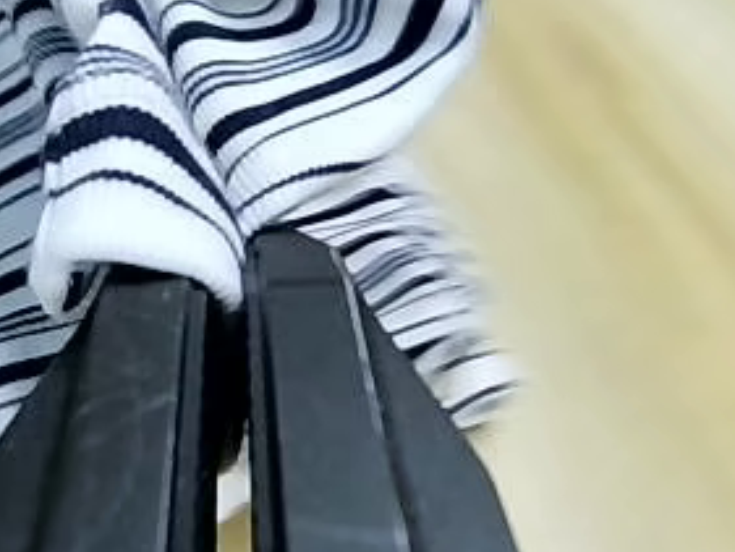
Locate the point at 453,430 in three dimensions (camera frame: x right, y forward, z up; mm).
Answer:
(7, 68, -12)

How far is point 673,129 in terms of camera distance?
25.2 centimetres

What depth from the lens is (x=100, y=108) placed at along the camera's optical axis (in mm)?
84

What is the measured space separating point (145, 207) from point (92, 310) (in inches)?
0.49

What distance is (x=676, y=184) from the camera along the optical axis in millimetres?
236

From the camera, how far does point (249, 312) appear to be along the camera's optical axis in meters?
0.078

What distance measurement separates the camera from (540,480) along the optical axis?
0.168 metres

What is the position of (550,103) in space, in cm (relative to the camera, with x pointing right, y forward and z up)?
(5.5, 25.0, 5.3)

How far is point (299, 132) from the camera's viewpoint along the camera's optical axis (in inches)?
5.44

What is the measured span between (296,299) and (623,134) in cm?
19.4

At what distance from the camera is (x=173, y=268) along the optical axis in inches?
2.95

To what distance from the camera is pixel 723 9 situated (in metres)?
0.298

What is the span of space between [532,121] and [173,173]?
0.178 metres

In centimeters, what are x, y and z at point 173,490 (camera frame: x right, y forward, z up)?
(-1.4, 5.9, -1.6)

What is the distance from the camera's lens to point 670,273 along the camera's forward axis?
0.702 ft
